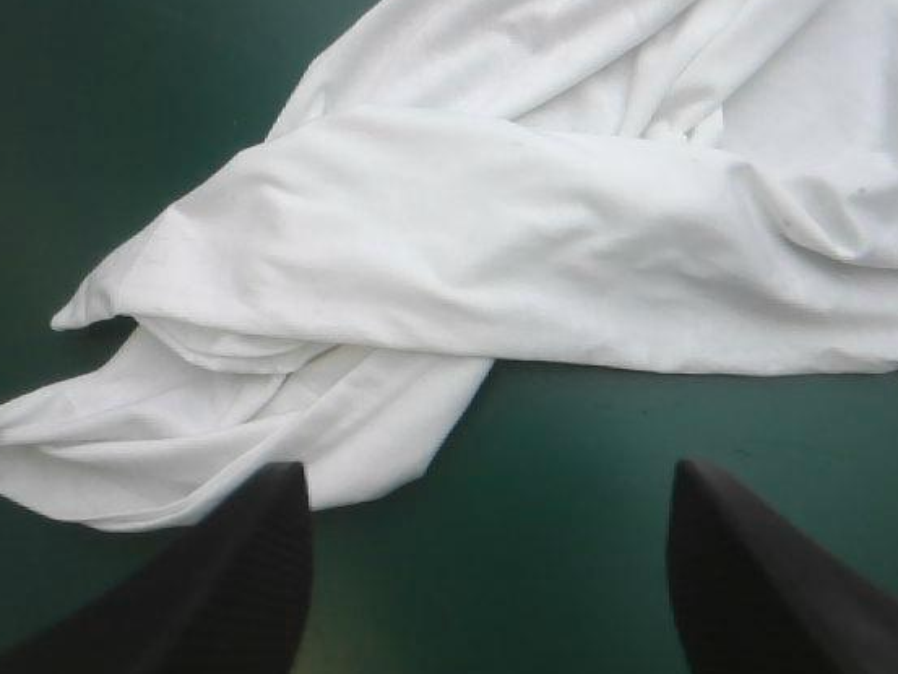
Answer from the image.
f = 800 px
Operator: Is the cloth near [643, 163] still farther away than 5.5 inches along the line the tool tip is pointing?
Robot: Yes.
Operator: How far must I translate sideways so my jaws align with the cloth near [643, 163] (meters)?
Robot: right: 0.068
